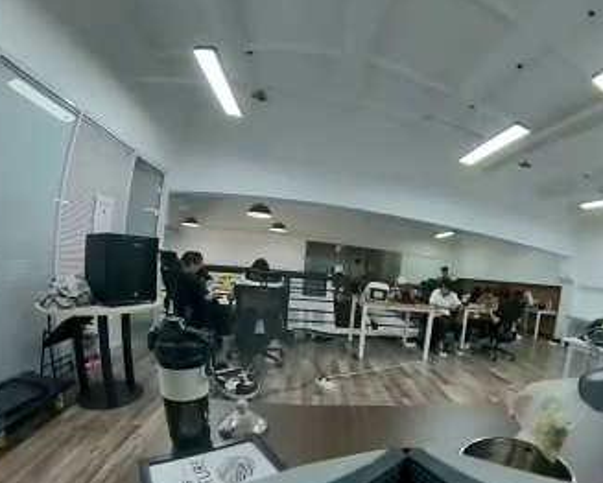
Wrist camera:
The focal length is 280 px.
Question: Tell me which of the spot at (200, 96) and the tea bag seen at (546, 419) is more distant from the lens. Answer in a sentence.
Answer: Of the spot at (200, 96) and the tea bag seen at (546, 419), the one farther from the camera is the spot at (200, 96).

Question: What's the distance from my viewpoint to the spot at (430, 218) (feet)? Answer in a sentence.
Answer: The spot at (430, 218) has a depth from the camera of 14.9 ft.

Question: Depth reading at the spot at (432, 214) (feet)? Answer in a sentence.
Answer: The spot at (432, 214) appears at a camera distance of 14.9 ft.

Question: Tell me the distance from the viewpoint to the spot at (502, 164). Answer in feet. Answer in a sentence.
Answer: From the lens, the spot at (502, 164) is about 13.1 ft away.

